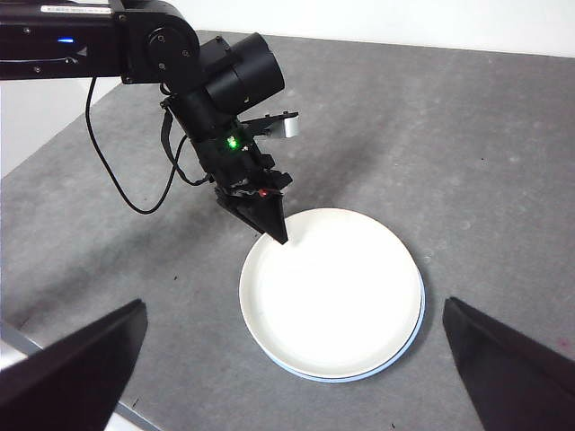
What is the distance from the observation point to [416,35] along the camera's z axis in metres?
0.793

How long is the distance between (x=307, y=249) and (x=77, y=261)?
0.344 metres

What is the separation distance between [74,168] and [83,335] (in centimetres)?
75.0

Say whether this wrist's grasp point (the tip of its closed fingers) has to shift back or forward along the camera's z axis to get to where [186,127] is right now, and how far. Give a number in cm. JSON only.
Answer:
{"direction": "forward", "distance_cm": 27.5}

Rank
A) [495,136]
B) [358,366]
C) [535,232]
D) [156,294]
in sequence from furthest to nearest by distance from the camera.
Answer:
[495,136] > [156,294] > [535,232] > [358,366]

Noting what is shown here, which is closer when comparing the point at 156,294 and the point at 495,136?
the point at 156,294

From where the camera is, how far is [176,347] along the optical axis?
0.479 metres

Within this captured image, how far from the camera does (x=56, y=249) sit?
621 millimetres

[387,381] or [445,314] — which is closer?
[445,314]

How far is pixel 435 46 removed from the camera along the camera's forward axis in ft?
2.589

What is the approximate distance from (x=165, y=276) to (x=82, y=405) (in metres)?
0.475

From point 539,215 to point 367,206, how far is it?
0.210m

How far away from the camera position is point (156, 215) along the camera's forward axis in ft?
2.057

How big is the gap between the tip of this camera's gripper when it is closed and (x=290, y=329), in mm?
350

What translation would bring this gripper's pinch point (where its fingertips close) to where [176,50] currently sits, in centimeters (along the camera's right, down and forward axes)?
(-10.0, -16.7, 21.7)

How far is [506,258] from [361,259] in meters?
0.165

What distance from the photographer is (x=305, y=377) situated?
16.34 inches

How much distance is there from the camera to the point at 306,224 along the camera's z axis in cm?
53.1

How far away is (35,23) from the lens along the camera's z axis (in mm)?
290

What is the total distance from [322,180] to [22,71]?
1.302ft

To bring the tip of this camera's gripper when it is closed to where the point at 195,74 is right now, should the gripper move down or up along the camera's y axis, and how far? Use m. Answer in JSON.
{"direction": "up", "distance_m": 0.154}

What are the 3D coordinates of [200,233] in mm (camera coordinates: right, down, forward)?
(-136, 29, 586)

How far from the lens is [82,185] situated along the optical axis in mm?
711

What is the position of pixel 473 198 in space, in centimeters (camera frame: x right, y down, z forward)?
(23.5, -2.0, 53.6)

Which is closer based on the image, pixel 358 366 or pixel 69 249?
pixel 358 366

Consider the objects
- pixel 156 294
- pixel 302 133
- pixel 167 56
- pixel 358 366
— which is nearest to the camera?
pixel 167 56

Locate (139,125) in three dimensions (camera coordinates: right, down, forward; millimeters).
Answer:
(-306, -176, 802)
